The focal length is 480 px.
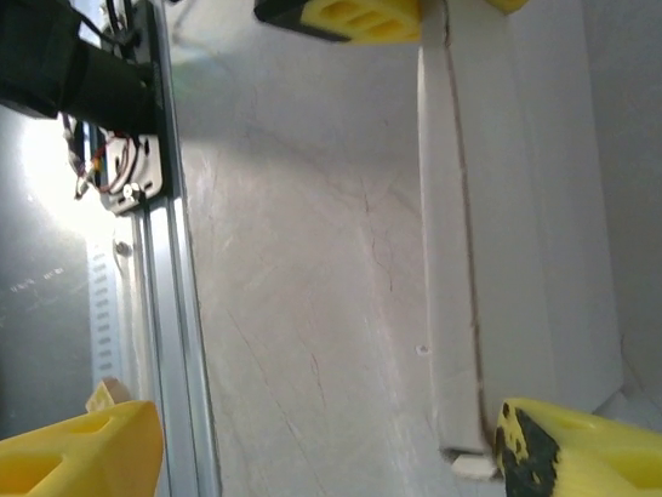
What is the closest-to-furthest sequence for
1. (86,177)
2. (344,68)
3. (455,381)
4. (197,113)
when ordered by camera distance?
(455,381) < (344,68) < (197,113) < (86,177)

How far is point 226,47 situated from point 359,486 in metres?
0.330

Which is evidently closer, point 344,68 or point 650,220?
point 650,220

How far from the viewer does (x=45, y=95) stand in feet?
1.067

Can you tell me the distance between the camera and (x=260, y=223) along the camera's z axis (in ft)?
1.096

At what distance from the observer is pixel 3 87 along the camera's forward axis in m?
0.307

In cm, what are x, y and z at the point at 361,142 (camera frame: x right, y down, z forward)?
(1.9, -6.7, 29.9)

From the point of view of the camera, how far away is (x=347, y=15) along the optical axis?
11.9cm

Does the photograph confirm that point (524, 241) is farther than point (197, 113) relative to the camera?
No

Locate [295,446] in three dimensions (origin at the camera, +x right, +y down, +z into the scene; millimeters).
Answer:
(-22, 123, 294)

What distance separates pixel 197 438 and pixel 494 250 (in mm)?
289

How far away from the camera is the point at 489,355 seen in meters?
0.109

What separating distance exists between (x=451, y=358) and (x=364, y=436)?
0.181 metres

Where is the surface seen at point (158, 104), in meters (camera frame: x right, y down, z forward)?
(-0.148, -0.123, 0.403)

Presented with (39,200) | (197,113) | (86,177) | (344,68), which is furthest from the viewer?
(39,200)

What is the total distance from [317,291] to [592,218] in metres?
0.159

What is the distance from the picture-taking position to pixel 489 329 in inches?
4.39

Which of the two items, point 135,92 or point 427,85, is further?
point 135,92

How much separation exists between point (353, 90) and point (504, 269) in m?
0.219

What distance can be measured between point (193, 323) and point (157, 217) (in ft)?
0.326

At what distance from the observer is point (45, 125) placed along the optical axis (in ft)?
1.689

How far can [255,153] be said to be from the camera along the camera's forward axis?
13.58 inches

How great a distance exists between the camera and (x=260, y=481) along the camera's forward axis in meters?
0.304
